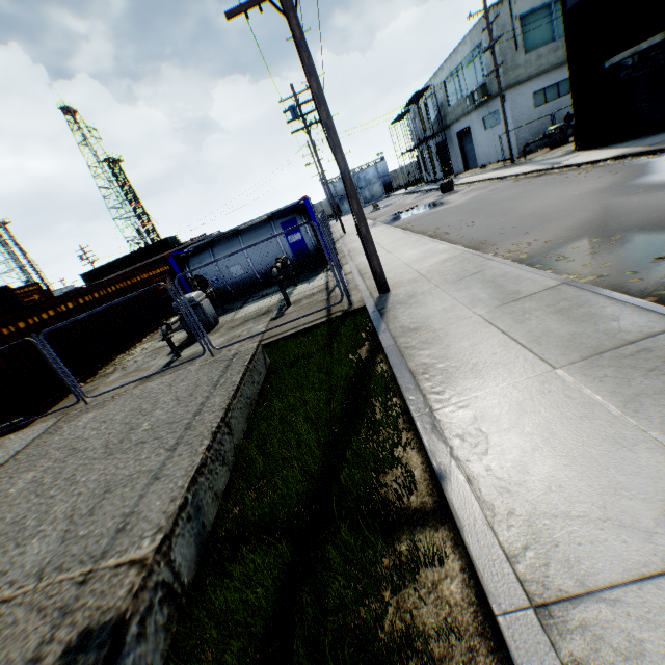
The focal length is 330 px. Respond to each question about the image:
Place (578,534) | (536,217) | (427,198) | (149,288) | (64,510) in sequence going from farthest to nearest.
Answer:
(427,198) > (536,217) > (149,288) > (64,510) > (578,534)

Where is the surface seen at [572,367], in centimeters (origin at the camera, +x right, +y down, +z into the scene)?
(241, 35, 335)

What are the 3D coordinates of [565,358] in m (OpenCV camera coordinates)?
(2.45, 0.28, 3.50)

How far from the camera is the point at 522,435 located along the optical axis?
284 cm

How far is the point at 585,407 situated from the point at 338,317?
17.8 ft

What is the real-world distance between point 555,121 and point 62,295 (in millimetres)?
33056

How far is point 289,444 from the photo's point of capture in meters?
4.04

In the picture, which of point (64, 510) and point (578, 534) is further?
point (64, 510)

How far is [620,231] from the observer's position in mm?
6461

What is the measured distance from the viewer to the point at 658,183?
8.23 metres

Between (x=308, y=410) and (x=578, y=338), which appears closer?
(x=578, y=338)

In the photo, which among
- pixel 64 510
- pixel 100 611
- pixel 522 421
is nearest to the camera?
pixel 100 611

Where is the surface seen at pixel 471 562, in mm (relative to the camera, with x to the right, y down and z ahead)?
(955, 1584, 2289)

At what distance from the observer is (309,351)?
6.40 meters

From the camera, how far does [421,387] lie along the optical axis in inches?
158

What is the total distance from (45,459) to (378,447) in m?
5.23

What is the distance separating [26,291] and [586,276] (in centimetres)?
3994

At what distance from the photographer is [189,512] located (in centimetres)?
304

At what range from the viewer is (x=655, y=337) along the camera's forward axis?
329 centimetres

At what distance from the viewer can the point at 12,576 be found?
9.57ft

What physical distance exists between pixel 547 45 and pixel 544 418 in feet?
106

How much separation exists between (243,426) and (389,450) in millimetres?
2154

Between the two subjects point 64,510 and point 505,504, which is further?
point 64,510
